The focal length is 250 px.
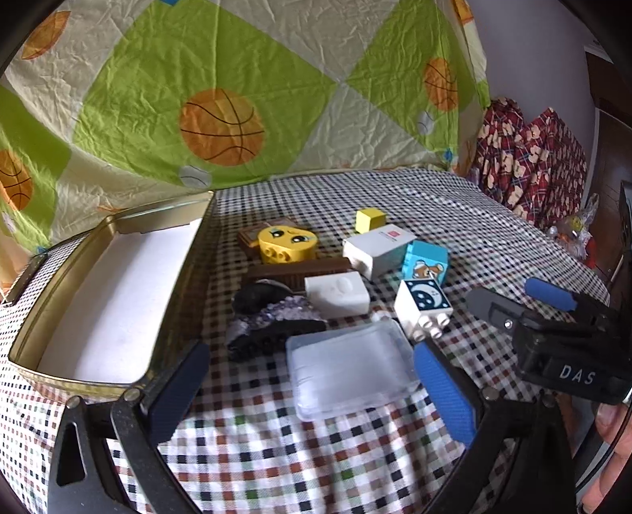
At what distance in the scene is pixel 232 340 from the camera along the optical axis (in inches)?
5.79

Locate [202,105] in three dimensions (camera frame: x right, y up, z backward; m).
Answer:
(-0.195, 0.268, -0.336)

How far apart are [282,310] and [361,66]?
1.677 ft

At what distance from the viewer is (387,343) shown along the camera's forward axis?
0.151 m

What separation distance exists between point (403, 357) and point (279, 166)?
434 millimetres

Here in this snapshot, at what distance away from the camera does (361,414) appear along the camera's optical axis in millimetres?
127

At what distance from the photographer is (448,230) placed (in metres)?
0.326

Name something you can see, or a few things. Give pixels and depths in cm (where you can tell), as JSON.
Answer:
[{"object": "clear plastic case", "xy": [349, 368]}, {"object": "gold tin", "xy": [172, 285]}, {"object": "dark rock", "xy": [270, 317], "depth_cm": 16.2}]

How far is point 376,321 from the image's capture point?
0.189m

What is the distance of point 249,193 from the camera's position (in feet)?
1.414

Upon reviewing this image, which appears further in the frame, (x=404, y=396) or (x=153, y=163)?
(x=153, y=163)

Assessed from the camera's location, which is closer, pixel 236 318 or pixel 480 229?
pixel 236 318

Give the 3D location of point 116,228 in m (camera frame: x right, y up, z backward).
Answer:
(-0.324, 0.052, -0.301)

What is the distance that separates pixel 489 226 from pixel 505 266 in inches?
4.94

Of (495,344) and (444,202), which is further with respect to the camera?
(444,202)

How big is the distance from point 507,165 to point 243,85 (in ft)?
2.638

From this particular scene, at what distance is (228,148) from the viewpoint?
1.321ft

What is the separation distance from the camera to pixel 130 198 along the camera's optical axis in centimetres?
38.3
